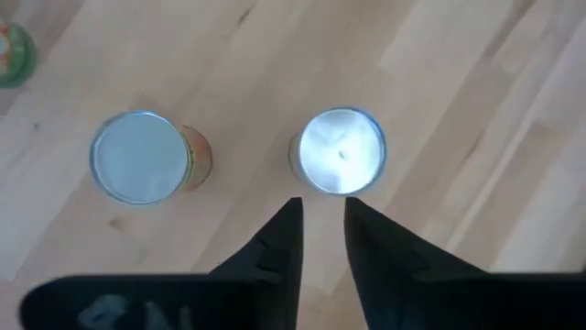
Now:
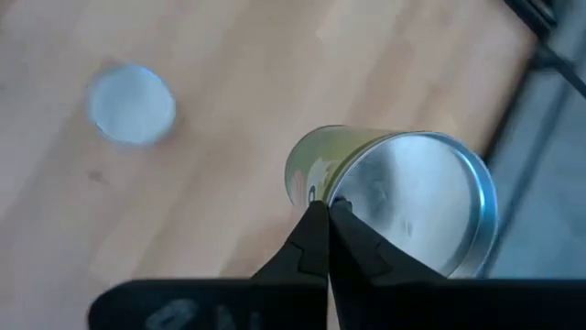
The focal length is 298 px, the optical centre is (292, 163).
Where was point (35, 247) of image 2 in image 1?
hidden
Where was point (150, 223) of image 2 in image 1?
hidden
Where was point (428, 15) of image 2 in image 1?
[534, 40]
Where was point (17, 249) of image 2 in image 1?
hidden
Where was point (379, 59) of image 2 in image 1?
[462, 98]
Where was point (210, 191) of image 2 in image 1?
hidden
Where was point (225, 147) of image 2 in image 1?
[262, 202]
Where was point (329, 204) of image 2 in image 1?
on the gripper
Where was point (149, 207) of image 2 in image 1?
[172, 267]
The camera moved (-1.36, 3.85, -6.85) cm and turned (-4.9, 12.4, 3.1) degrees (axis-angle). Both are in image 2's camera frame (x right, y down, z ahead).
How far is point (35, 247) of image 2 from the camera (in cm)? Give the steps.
Match in image 1: hidden, so can't triangulate
Estimated depth ≈ 31.8 cm
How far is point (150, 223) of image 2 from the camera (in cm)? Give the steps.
Match in image 1: hidden, so can't triangulate
Estimated depth ≈ 35.1 cm
